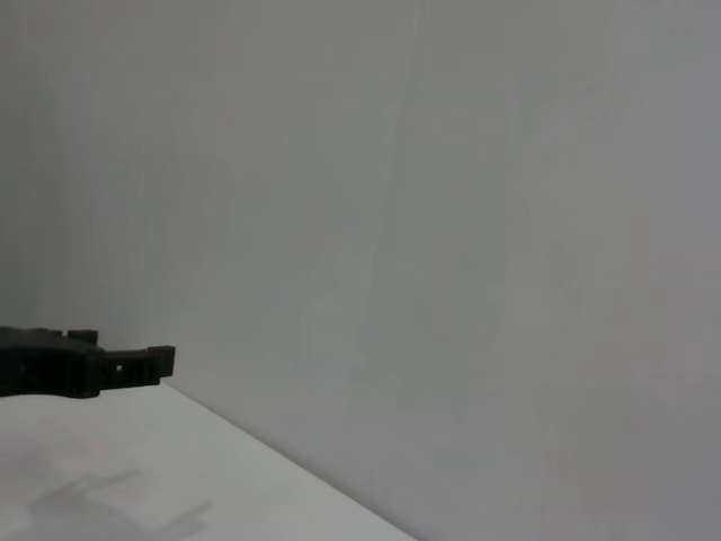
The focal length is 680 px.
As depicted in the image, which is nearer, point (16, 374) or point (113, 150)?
point (16, 374)

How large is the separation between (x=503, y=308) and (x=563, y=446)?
9.0 centimetres

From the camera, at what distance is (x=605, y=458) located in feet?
1.271

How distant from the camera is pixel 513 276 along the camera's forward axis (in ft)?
1.408

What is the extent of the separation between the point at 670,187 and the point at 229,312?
1.242 feet

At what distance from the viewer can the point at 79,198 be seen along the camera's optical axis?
743mm

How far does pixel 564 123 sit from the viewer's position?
0.408 m

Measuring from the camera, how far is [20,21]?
0.803m

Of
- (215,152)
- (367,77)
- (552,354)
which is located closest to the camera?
(552,354)

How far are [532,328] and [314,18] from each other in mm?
292

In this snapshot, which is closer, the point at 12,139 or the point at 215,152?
the point at 215,152

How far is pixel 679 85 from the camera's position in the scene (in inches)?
14.48

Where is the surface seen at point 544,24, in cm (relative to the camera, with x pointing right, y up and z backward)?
(10.6, 14.9, -41.4)

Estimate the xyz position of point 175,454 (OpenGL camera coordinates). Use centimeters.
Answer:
(-14.9, -14.1, -53.1)

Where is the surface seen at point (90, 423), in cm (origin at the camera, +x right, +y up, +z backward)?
(-22.4, -12.2, -55.6)

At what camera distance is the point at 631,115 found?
38.4 cm

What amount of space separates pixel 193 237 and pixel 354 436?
24.5 centimetres

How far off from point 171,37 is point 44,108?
23.6 cm

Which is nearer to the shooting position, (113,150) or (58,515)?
(58,515)

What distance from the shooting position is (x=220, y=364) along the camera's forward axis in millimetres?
616

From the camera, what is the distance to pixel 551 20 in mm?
412

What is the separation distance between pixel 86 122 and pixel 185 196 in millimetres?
179

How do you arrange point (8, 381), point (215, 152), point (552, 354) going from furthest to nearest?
1. point (215, 152)
2. point (552, 354)
3. point (8, 381)
